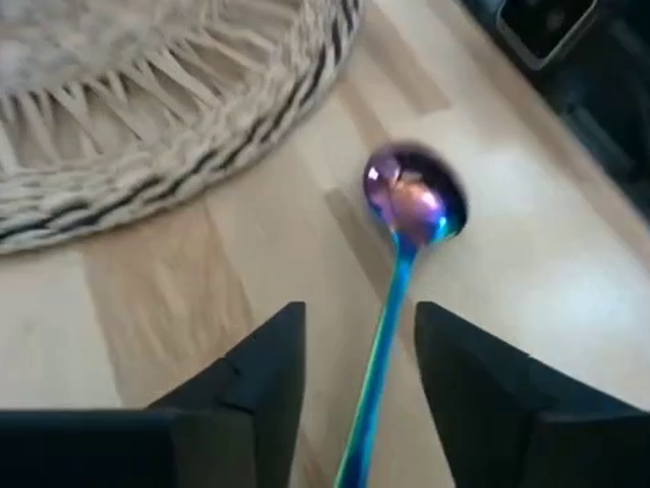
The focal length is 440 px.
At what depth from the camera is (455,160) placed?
0.673 ft

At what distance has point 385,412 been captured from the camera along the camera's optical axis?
14.3cm

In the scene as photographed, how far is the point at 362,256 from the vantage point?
0.559 feet

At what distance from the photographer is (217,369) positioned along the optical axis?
70 mm

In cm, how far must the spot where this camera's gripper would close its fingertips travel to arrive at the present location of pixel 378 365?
3.9

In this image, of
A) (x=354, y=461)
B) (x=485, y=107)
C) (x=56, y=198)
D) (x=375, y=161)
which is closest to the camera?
(x=354, y=461)

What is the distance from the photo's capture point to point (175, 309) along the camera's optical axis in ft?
0.478

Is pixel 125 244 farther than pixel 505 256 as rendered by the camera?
No

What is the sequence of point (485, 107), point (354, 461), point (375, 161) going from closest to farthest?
point (354, 461), point (375, 161), point (485, 107)

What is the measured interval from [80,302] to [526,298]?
16.4cm

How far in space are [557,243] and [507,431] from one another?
0.502 ft

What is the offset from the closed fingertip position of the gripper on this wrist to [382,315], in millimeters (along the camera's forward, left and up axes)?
(44, -10, -5)

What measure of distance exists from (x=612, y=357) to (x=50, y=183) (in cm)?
22.2

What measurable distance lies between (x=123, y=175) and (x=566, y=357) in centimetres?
18.1

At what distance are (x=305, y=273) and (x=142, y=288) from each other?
2.22 inches

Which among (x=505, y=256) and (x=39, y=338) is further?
(x=505, y=256)

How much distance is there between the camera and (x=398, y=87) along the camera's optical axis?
0.732 feet

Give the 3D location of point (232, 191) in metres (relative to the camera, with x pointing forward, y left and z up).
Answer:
(0.173, 0.036, 0.021)

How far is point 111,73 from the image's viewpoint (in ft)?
0.606

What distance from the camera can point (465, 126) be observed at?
0.718 feet

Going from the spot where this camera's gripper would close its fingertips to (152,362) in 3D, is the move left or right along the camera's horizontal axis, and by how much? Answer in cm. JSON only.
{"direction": "left", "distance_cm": 6.4}

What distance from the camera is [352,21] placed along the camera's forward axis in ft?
0.787

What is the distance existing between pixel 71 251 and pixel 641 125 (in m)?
0.258

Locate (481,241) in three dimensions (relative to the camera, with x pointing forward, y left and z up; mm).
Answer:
(185, -66, 1)

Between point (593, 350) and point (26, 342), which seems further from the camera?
point (593, 350)

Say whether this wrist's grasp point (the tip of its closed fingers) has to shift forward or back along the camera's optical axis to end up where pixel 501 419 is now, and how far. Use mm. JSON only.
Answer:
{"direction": "back", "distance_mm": 44}

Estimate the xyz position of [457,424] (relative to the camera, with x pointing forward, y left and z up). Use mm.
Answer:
(81, -25, -34)
